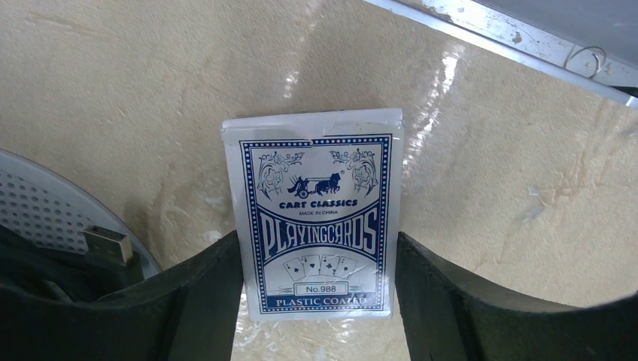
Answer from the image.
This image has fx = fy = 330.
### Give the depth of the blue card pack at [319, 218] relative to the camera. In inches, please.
5.1

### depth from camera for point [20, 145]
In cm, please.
13.5

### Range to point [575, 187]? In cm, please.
14.9

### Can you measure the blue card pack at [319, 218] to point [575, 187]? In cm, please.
12.0

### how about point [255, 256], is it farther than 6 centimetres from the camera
yes

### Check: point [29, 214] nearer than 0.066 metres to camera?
no

